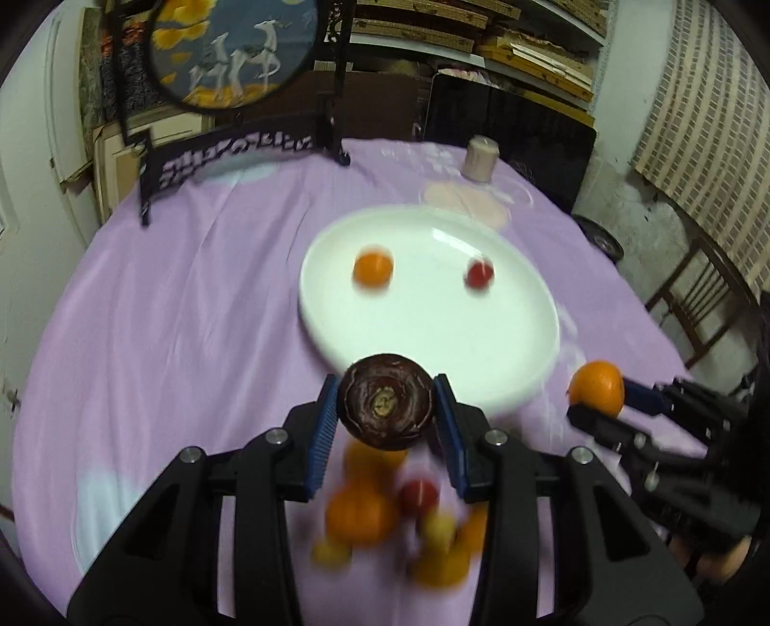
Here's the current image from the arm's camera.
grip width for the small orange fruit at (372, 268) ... 0.04 meters.
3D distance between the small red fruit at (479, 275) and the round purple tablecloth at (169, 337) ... 0.31 meters.
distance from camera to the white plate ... 0.26 meters.
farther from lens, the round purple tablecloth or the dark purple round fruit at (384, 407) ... The round purple tablecloth.
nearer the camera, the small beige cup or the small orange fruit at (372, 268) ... The small orange fruit.
